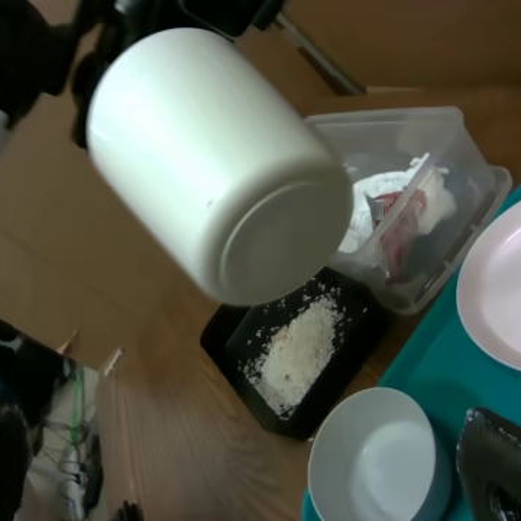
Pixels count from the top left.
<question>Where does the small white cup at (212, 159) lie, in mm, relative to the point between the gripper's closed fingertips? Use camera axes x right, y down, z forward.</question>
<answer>(-8, -63, 40)</answer>
